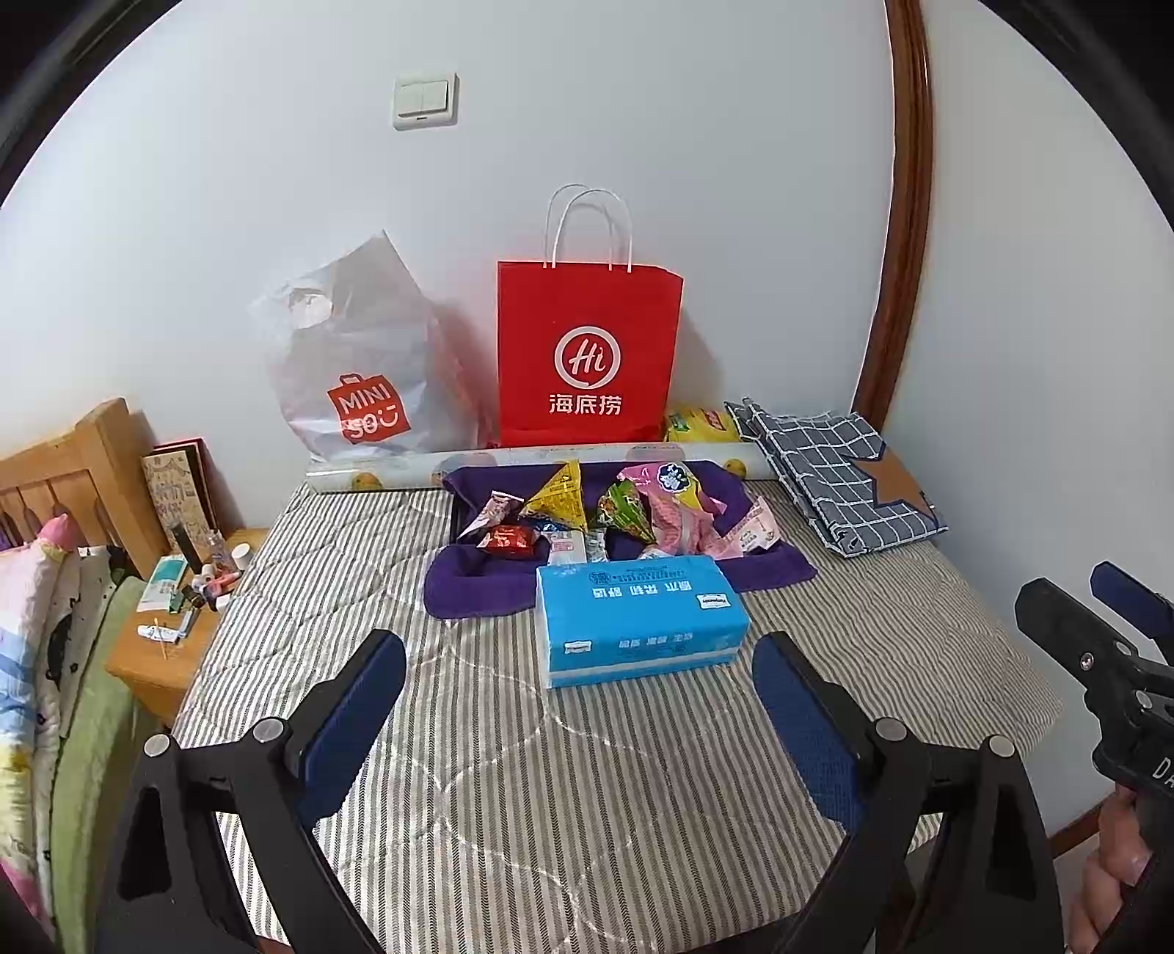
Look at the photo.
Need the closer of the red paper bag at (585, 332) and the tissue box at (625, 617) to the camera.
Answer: The tissue box
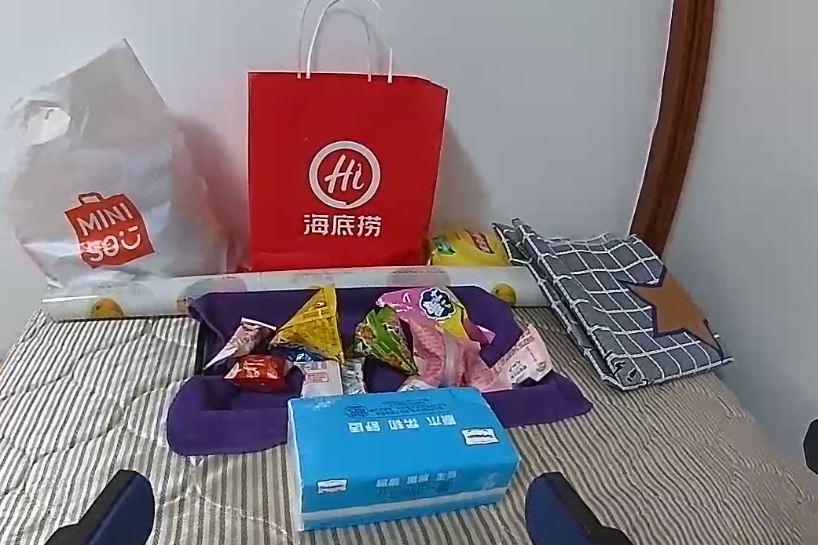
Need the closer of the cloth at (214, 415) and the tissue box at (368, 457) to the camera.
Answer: The tissue box
